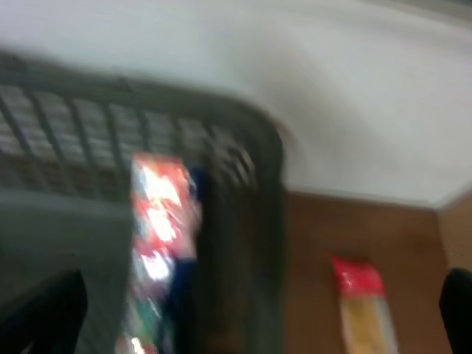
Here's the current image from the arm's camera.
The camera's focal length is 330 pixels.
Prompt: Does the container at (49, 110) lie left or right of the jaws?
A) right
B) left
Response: B

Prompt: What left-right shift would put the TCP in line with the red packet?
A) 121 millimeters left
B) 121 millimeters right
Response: A

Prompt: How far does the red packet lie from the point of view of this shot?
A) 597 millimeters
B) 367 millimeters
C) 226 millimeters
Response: B

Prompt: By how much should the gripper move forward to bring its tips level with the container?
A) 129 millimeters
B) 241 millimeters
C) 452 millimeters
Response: B

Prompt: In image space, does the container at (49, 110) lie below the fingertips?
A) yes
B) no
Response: B

